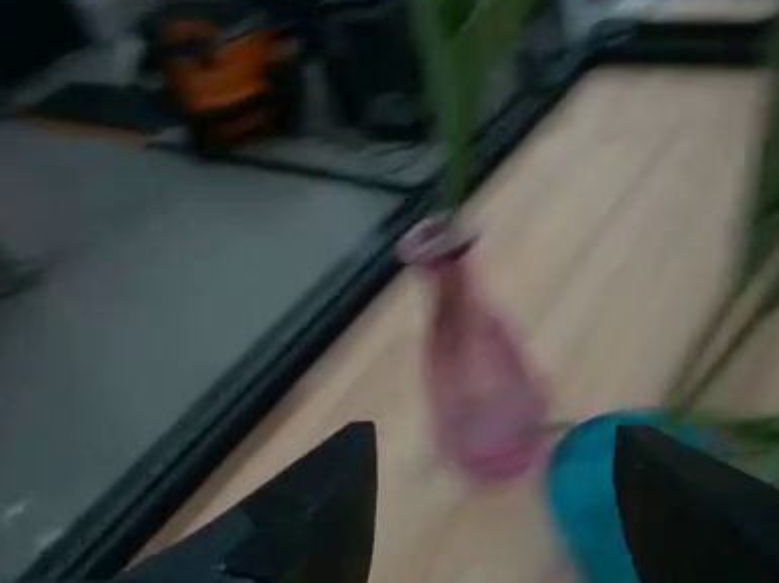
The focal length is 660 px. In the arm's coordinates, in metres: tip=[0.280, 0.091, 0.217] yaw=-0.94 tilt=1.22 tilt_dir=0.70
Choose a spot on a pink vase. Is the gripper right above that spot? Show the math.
Pink vase: pixel (484, 389)
Where the gripper would land: below the picture
Offset right in the picture ≈ -0.018 m
Offset up in the picture ≈ 0.178 m
Picture right, in the arm's axes = (cos(yaw), sin(yaw)) = (cos(-0.94), sin(-0.94)) = (0.590, -0.808)
Picture up, in the arm's axes = (-sin(yaw), cos(yaw)) = (0.808, 0.590)
Move = offset right * picture right + offset up * picture up = -0.018 * (0.590, -0.808) + 0.178 * (0.808, 0.590) = (0.133, 0.120) m
Goal = tip + move = (0.280, 0.091) + (0.133, 0.120) = (0.413, 0.211) m
Length of the move = sqrt(0.133^2 + 0.120^2) = 0.179 m
Lined up (within 0.02 m)? 0.179 >= 0.02, so no
